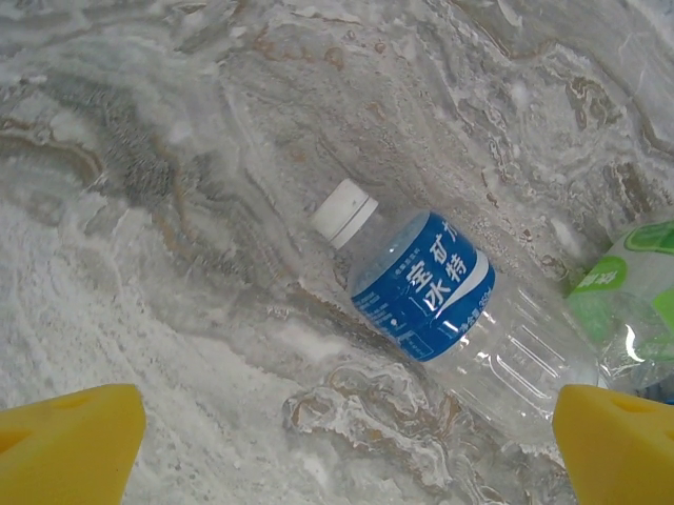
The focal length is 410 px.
Estimate depth: the green-label bottle @ (632, 296).
=> about 23 centimetres
I want to know how far the blue-label bottle @ (432, 289) is from the camera.
=> about 18 centimetres
Distance of the spot at (425, 318) from the lens?
=> about 19 centimetres
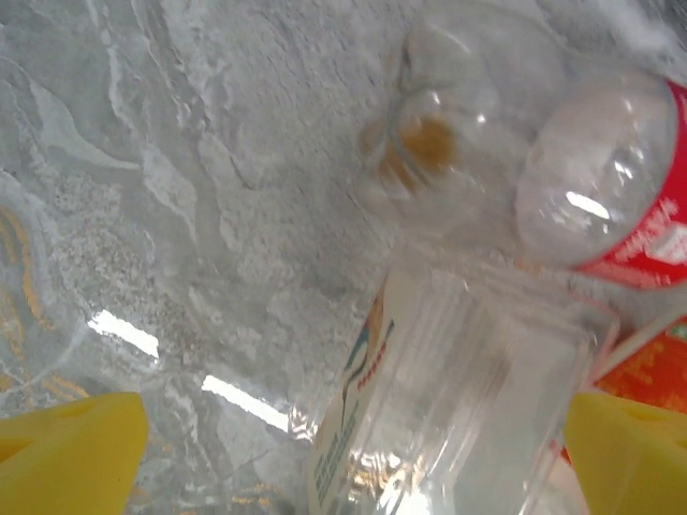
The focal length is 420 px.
Estimate depth: the spot at (393, 50).
=> about 15 centimetres
I want to know how far the spot at (541, 380) is from the camera.
=> about 17 centimetres
Distance of the spot at (597, 118) from the lens?
=> about 10 centimetres
